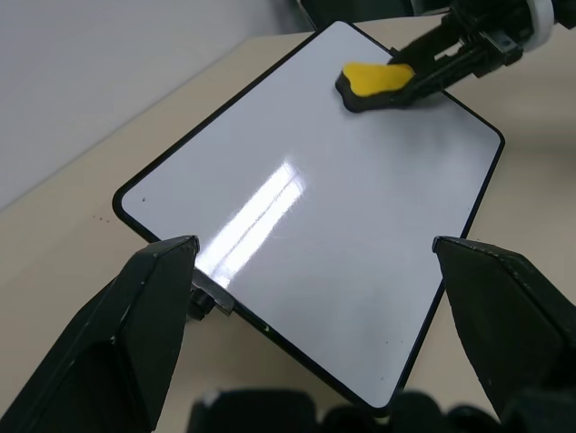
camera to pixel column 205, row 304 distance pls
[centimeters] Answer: 18.5
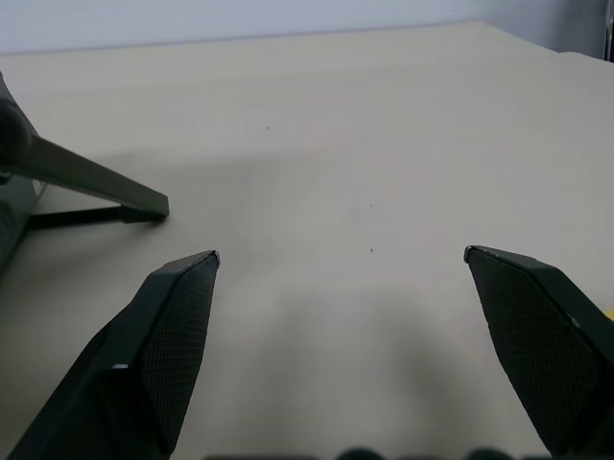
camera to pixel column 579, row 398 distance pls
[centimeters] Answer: 6.2
